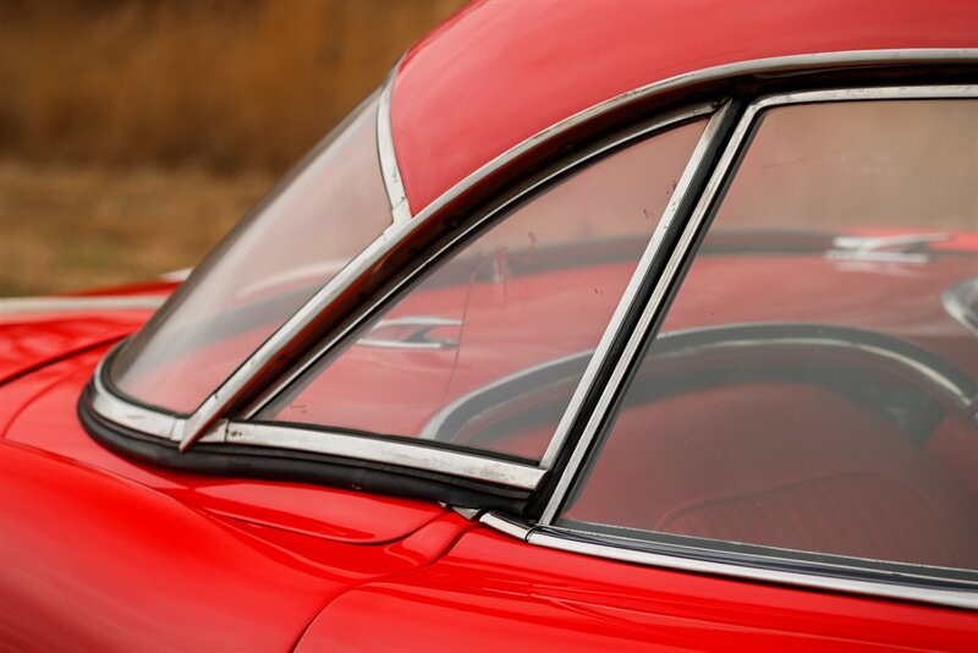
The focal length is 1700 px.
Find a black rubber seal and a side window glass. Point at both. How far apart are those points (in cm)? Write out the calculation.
Black rubber seal: at (295, 467), depth ≈ 142.3 cm
Side window glass: at (504, 314), depth ≈ 141.8 cm
Difference in the image plane ≈ 21.7 cm
Depth difference = 142.3 − 141.8 = 0.5 cm
Straight-line distance = √(difference in the image plane² + depth difference²) = √(21.7² + 0.5²) = 21.7 cm
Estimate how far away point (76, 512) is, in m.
1.375
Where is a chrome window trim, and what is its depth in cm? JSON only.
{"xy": [346, 440], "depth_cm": 141.6}
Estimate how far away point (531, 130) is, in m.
1.353
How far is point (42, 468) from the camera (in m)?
1.429
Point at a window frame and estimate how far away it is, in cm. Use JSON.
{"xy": [377, 303], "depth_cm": 141.9}
